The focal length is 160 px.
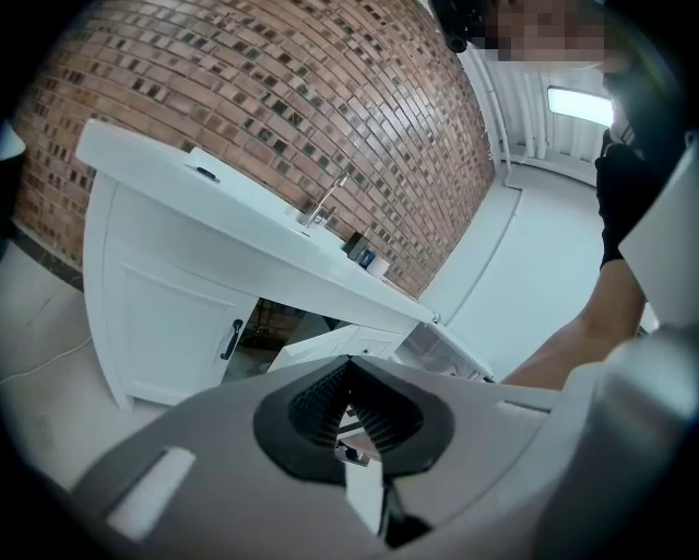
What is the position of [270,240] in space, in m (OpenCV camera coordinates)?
(-0.105, -0.050, 0.201)

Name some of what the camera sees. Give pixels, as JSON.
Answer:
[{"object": "open door", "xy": [316, 349]}, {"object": "cabinet", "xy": [164, 295]}]

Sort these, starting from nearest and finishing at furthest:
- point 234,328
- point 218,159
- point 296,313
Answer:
point 234,328
point 218,159
point 296,313

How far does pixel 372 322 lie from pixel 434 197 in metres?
1.024

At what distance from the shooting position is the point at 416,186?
0.903 meters

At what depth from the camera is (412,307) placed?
0.506m

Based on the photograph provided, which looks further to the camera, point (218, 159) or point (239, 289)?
point (218, 159)

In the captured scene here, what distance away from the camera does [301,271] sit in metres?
0.289

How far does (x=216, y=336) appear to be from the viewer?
0.268 metres

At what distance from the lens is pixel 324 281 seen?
0.324 metres

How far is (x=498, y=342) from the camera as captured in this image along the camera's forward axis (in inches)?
39.04

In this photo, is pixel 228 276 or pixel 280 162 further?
pixel 280 162

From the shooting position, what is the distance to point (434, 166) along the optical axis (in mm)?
885

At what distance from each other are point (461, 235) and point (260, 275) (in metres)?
1.822

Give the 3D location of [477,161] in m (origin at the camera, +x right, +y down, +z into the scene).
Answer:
(1.138, -1.049, 1.073)

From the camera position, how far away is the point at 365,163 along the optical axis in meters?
0.690

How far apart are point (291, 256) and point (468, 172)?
1611mm

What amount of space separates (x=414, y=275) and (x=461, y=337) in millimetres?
676
